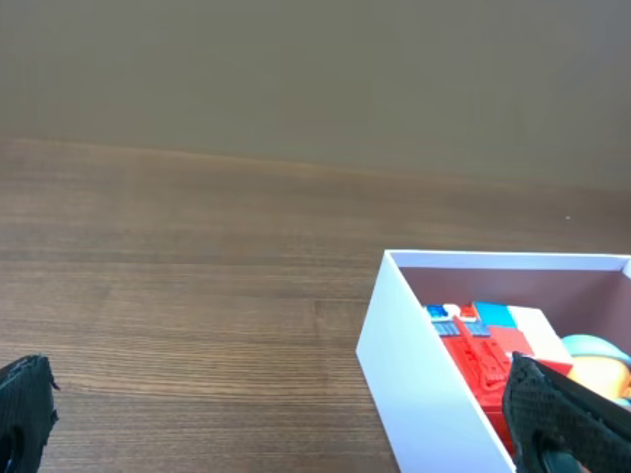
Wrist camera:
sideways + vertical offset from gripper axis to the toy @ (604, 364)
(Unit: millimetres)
right: 205, down: 143
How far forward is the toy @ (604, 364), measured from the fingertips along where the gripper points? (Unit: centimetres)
15.2
